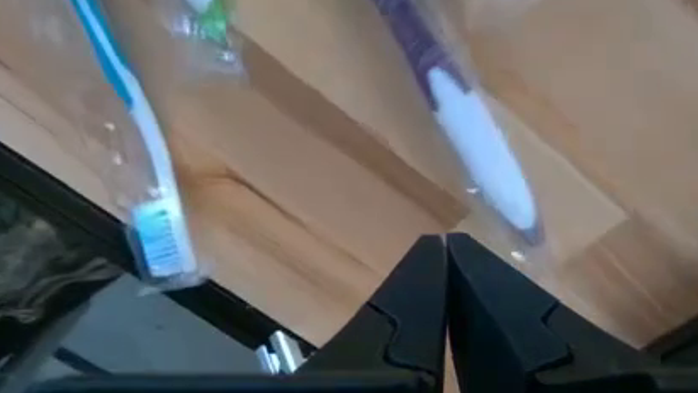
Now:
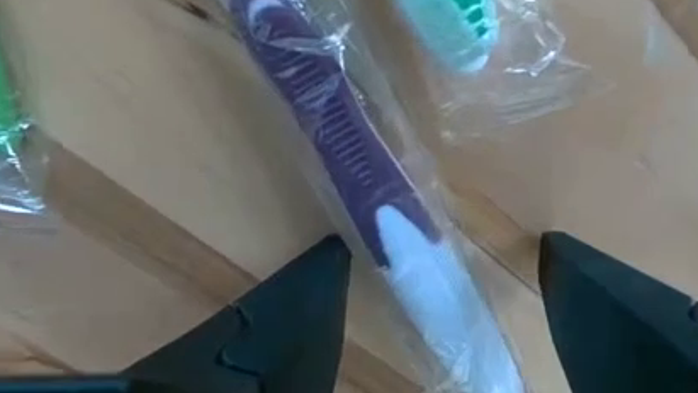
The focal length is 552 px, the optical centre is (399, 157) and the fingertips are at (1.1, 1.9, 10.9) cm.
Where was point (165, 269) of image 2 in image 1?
[305, 116]
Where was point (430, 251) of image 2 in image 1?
[464, 98]
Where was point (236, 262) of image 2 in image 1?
[347, 114]
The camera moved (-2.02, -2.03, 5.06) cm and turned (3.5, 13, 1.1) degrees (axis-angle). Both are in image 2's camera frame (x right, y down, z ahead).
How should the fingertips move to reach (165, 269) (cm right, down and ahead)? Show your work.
In image 1: (305, 116)
Lens distortion: small
With the camera's turn undone = (305, 116) rotated by (-3.5, -13, -1.1) degrees = (168, 151)
Parallax in y = 151 - 269 = -118 px
Pixels from centre = 151 - 157 = -6 px
Depth = (focal length * move down - pixels from centre * move ahead) / parallax = (552 * (-2.03) - (-6) * 5.06) / (-118) = (-1120.56 - (-30.36)) / (-118) = -1090.2 / (-118) = 9.2 cm
Right of the camera = (x - centre x) * depth / focal length = (165 - 399) * 9.2 / 552 = -3.9 cm
Down from the camera = (y - centre y) * depth / focal length = (269 - 157) * 9.2 / 552 = 1.9 cm
Offset = (right, down, depth) - fingertips = (-3.9, 1.9, 9.2) - (1.1, 1.9, 10.9) = (-5.0, 0.0, -1.7) cm
Between the fingers? no
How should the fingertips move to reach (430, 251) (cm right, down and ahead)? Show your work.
In image 1: (464, 98)
Lens distortion: small
With the camera's turn undone = (464, 98) rotated by (-3.5, -13, -1.1) degrees = (337, 132)
Parallax in y = 132 - 251 = -119 px
Pixels from centre = 132 - 157 = -25 px
Depth = (focal length * move down - pixels from centre * move ahead) / parallax = (552 * (-2.03) - (-25) * 5.06) / (-119) = (-1120.56 - (-126.5)) / (-119) = -994.06 / (-119) = 8.4 cm
Right of the camera = (x - centre x) * depth / focal length = (430 - 399) * 8.4 / 552 = 0.5 cm
Down from the camera = (y - centre y) * depth / focal length = (251 - 157) * 8.4 / 552 = 1.4 cm
Offset = (right, down, depth) - fingertips = (0.5, 1.4, 8.4) - (1.1, 1.9, 10.9) = (-0.6, -0.5, -2.5) cm
Between the fingers? maybe
